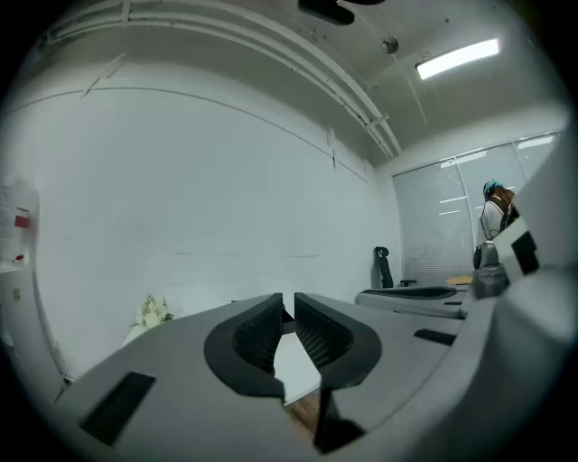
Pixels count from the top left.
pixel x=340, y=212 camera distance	134.4 cm.
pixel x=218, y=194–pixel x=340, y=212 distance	112.9 cm.
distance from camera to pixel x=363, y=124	138.4 cm.
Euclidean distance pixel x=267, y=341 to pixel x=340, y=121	254.2 cm.
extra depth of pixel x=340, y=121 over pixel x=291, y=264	79.3 cm.
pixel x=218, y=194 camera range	69.8 cm.
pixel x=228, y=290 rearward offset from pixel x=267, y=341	59.2 cm.
